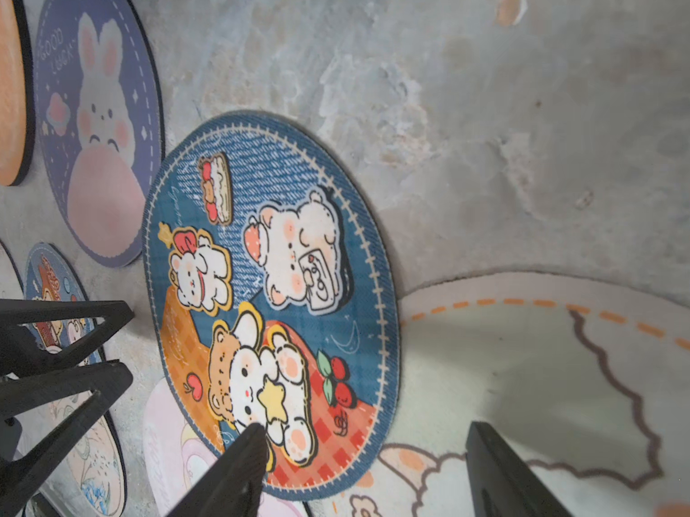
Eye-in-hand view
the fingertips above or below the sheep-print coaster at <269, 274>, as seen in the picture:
below
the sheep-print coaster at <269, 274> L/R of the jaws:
left
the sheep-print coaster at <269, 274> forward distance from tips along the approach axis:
2.6 inches
